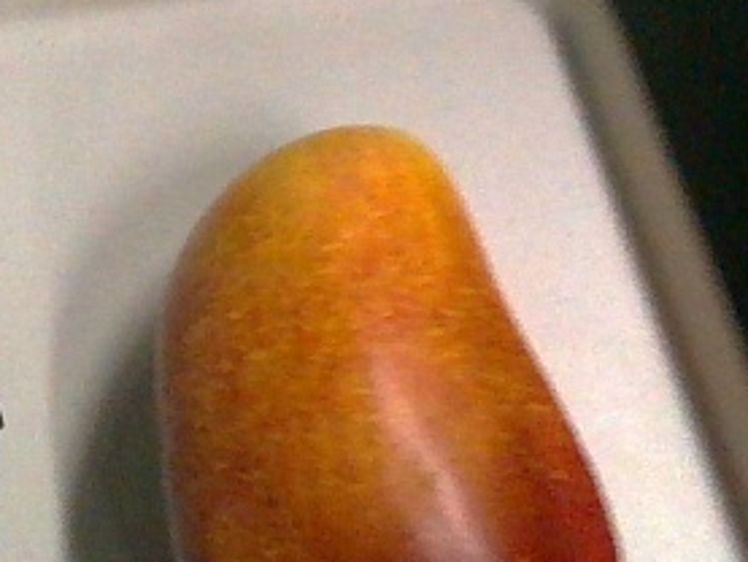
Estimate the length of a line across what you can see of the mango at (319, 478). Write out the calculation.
Physical span ≈ 5.6 cm
Opposite edges: (172, 498), (580, 445)
Apparent span = √((580 − 172)² + (498 − 445)²) = 411 px
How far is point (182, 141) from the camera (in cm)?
22.1
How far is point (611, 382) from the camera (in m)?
0.199
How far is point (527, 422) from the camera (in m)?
0.142
